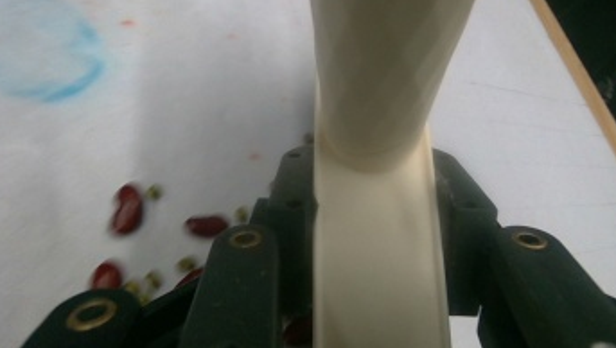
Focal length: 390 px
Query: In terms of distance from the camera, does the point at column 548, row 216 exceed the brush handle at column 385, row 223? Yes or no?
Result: yes
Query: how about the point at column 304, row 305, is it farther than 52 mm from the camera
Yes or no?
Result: yes
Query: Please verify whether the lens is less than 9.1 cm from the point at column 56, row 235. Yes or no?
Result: no
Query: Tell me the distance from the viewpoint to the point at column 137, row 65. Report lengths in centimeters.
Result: The point at column 137, row 65 sits about 15.0 cm away.
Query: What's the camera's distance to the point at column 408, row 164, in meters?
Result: Its depth is about 0.093 m.
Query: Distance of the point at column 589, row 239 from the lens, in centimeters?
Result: About 23.6 cm from the camera.
